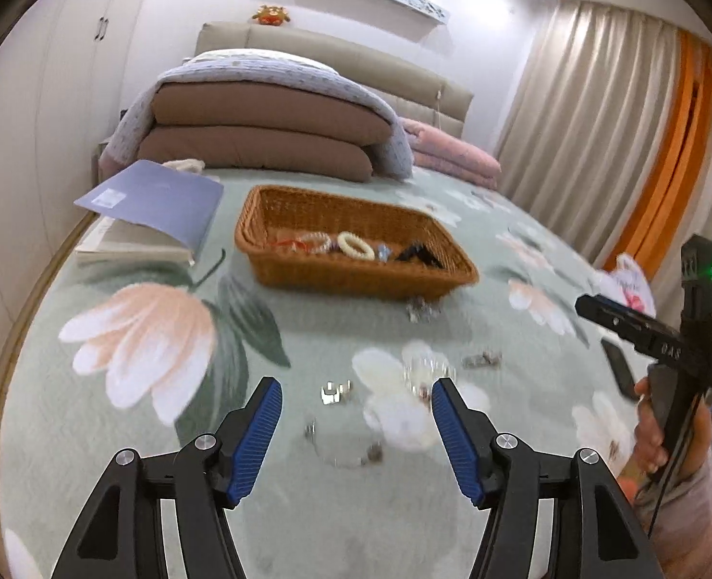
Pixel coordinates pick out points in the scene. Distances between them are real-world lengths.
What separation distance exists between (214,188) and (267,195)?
0.156 metres

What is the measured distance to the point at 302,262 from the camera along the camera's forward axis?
0.277 meters

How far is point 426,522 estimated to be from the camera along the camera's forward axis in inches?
6.30

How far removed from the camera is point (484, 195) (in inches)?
53.16

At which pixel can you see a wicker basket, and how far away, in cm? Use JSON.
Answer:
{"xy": [288, 207], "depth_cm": 41.7}

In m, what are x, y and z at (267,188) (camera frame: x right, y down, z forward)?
(-0.125, -0.144, 0.392)

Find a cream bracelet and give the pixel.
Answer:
(354, 245)

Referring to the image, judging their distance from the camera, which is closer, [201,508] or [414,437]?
[201,508]

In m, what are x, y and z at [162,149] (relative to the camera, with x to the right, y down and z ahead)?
(-0.443, -0.328, 0.519)

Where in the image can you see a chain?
(374, 452)

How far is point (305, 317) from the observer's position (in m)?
0.300

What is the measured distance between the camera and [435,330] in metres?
0.344

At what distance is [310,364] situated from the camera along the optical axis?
0.255 meters

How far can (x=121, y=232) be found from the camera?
306 mm

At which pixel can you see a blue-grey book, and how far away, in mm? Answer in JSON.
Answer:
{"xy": [154, 207], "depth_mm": 314}

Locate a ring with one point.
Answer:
(335, 392)

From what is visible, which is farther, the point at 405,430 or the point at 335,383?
the point at 335,383

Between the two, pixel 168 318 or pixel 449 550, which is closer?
pixel 449 550

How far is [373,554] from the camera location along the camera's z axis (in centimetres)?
13.5

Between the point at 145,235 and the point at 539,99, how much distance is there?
8.456 ft

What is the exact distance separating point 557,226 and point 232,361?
2.159 metres

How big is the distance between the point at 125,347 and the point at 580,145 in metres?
2.348
